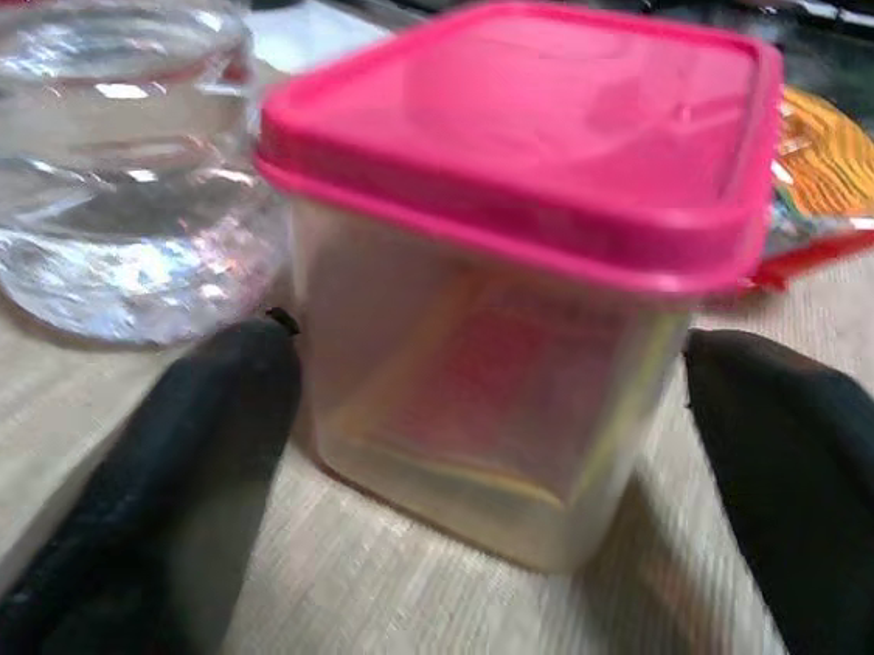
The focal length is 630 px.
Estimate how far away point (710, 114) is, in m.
0.097
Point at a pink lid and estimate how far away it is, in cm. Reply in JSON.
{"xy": [525, 259], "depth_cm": 7.1}
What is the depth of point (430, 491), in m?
0.104
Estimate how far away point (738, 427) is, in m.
0.084
